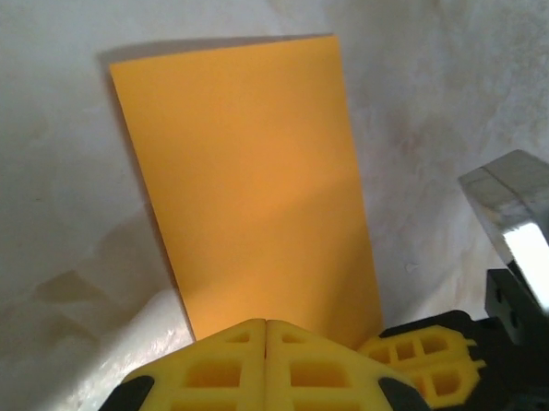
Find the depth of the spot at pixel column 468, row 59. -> 0.246 m
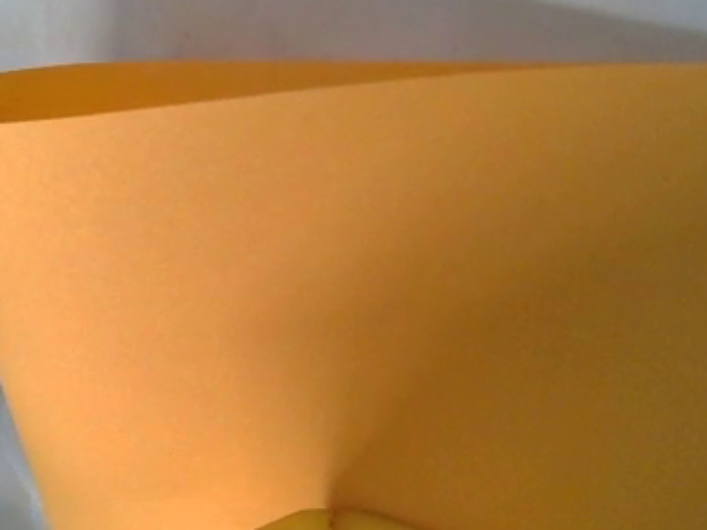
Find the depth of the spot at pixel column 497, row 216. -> 0.066 m
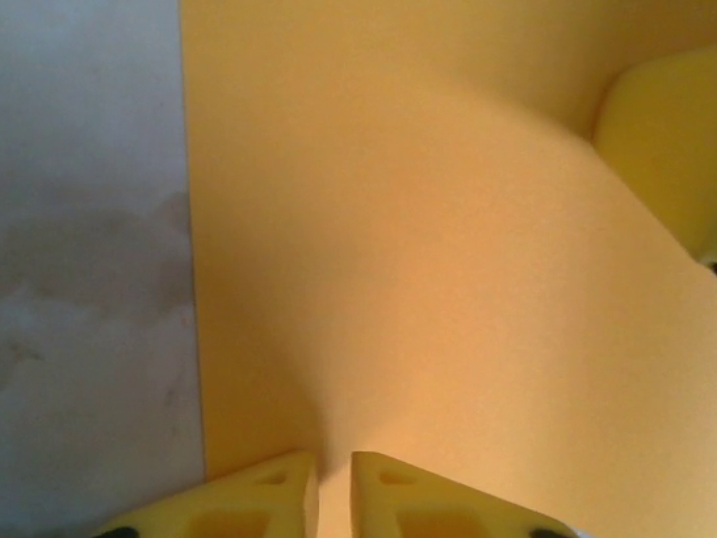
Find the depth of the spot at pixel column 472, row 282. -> 0.109 m
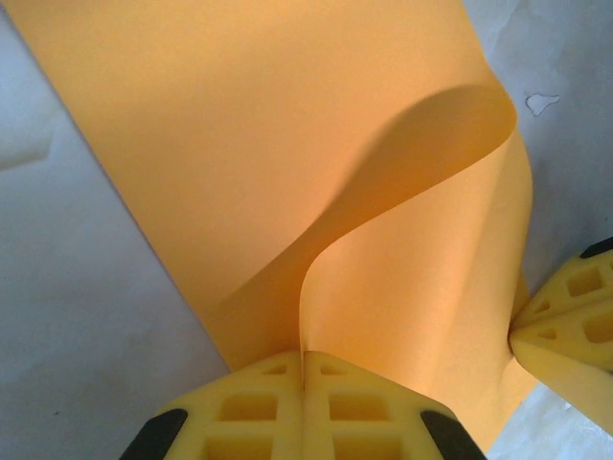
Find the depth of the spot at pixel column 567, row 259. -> 0.138 m
